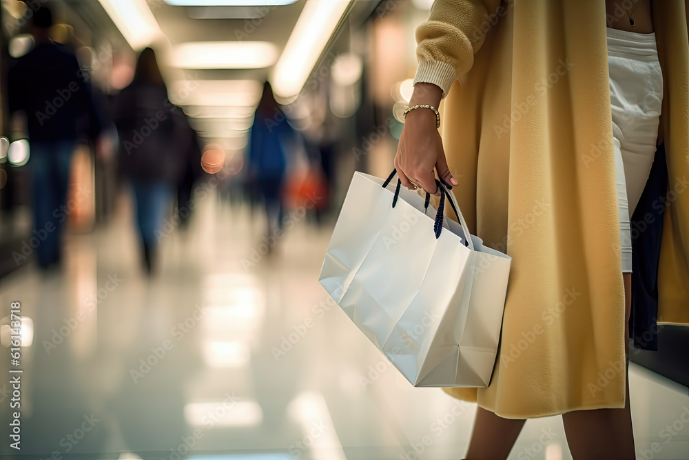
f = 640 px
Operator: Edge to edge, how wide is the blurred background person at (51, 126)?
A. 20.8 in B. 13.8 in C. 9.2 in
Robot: A
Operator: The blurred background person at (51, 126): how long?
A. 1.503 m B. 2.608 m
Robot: A
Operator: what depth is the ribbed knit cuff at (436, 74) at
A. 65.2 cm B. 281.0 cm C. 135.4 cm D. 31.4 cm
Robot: C
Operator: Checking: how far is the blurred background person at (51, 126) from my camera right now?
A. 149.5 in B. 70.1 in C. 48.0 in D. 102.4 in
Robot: A
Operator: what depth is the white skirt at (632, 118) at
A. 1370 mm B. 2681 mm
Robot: A
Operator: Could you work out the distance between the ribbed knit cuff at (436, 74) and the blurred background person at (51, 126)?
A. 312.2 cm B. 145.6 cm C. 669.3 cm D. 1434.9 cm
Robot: A
